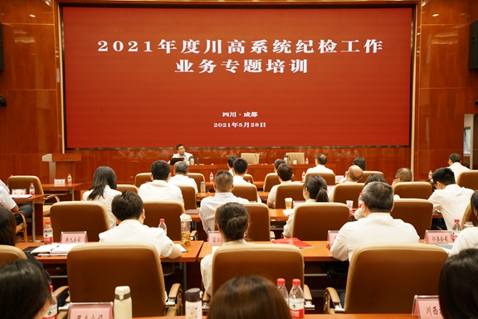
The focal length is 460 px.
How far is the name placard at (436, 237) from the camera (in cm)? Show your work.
Edge pixels: (424, 237), (451, 237)
Real size ≈ 19.7 cm
Apparent size = 451 − 424 = 27 px
Distance from the camera = focal length × real size ÷ apparent size = 460 × 19.7 ÷ 27 = 335.6 cm
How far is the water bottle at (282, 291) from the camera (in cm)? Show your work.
Edge pixels: (282, 277), (288, 306)
Real size ≈ 12.6 cm
Apparent size = √((288 − 282)² + (306 − 277)²) = 30 px
Distance from the camera = focal length × real size ÷ apparent size = 460 × 12.6 ÷ 30 = 193.2 cm
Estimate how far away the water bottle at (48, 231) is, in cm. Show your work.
Edge pixels: (48, 220), (48, 243)
Real size ≈ 17.0 cm
Apparent size = 243 − 220 = 23 px
Distance from the camera = focal length × real size ÷ apparent size = 460 × 17.0 ÷ 23 = 340.0 cm
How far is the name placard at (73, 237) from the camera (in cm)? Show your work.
Edge pixels: (60, 237), (87, 237)
Real size ≈ 20.2 cm
Apparent size = 87 − 60 = 27 px
Distance from the camera = focal length × real size ÷ apparent size = 460 × 20.2 ÷ 27 = 344.1 cm
